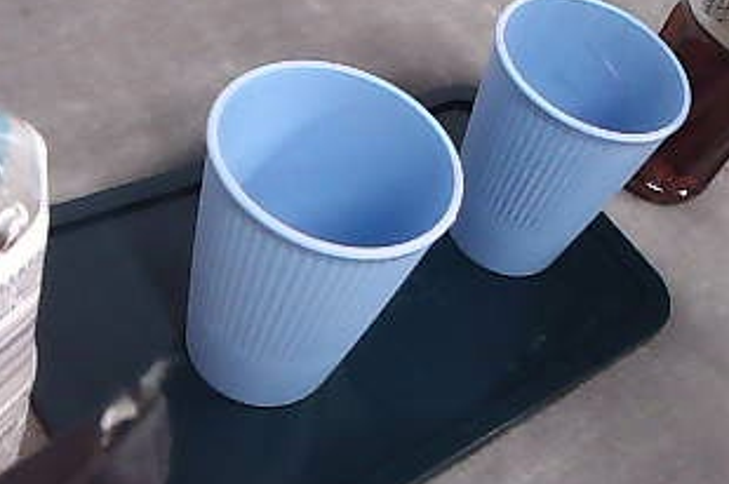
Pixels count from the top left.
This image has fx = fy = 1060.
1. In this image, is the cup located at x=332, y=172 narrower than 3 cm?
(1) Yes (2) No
(2) No
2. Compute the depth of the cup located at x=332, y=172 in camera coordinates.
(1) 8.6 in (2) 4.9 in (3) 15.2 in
(3) 15.2 in
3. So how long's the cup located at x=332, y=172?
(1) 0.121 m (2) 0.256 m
(1) 0.121 m
